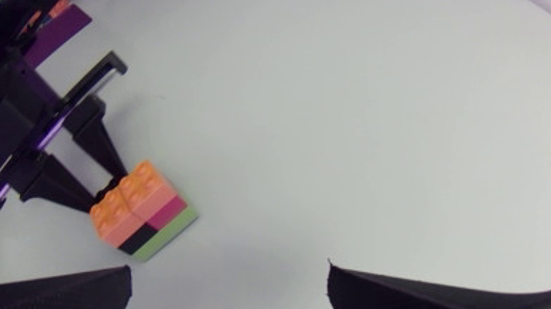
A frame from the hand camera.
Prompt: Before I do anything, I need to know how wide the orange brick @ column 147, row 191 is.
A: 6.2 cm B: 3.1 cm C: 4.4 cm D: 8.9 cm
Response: B: 3.1 cm

